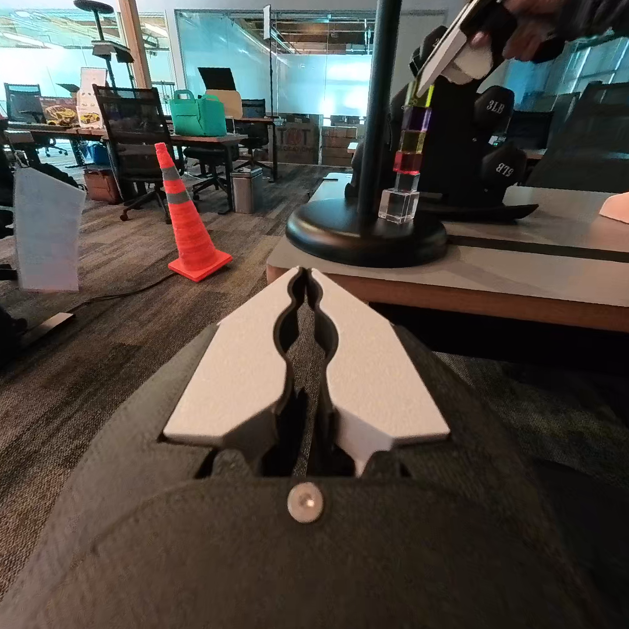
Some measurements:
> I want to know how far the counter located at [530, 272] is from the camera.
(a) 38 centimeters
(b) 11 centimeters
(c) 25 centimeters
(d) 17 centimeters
(a)
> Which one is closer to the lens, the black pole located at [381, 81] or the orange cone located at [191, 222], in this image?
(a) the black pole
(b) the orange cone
(a)
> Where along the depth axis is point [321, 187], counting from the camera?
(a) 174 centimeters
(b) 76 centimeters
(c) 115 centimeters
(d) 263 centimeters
(b)
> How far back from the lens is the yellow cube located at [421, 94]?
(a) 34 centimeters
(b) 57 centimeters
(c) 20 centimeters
(a)
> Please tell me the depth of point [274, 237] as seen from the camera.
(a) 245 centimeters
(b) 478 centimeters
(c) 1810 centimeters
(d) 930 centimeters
(a)
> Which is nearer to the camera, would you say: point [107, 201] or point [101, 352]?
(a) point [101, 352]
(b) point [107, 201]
(a)
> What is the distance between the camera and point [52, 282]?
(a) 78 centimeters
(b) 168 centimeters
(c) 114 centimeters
(c)
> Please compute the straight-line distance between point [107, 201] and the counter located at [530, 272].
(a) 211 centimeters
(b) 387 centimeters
(b)
